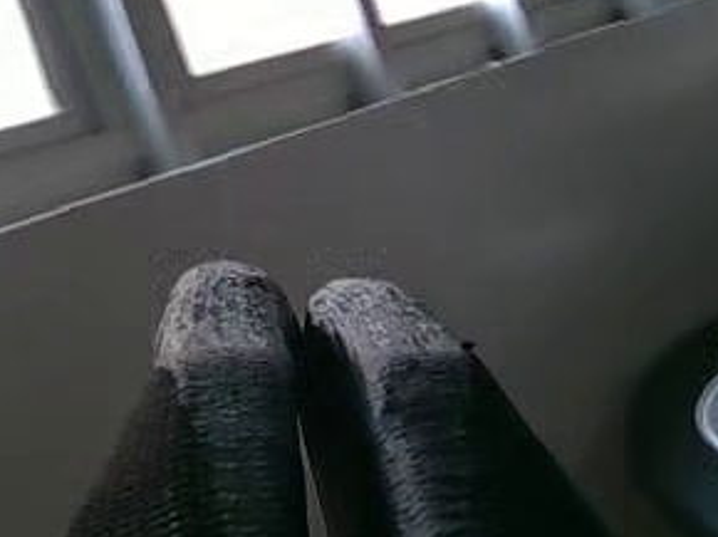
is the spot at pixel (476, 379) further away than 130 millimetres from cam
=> No
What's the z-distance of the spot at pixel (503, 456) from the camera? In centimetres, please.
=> 7.1
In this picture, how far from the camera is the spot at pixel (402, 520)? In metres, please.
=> 0.068
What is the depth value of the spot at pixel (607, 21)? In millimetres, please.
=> 1009
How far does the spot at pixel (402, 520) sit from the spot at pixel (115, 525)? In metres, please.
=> 0.019
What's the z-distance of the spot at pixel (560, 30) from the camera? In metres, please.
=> 0.959
